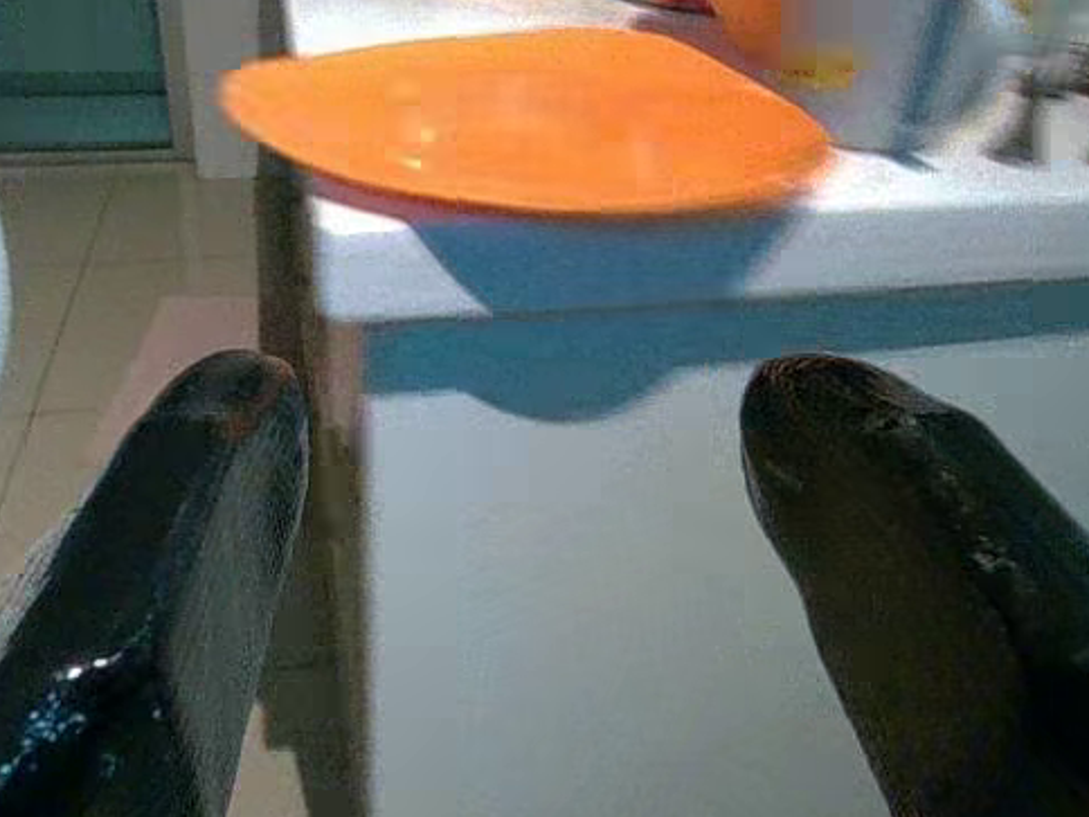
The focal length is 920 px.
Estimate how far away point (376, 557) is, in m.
0.37
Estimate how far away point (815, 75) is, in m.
0.36
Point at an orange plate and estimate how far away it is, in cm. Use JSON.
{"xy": [559, 120], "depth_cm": 35.2}
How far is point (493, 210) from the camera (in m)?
0.28
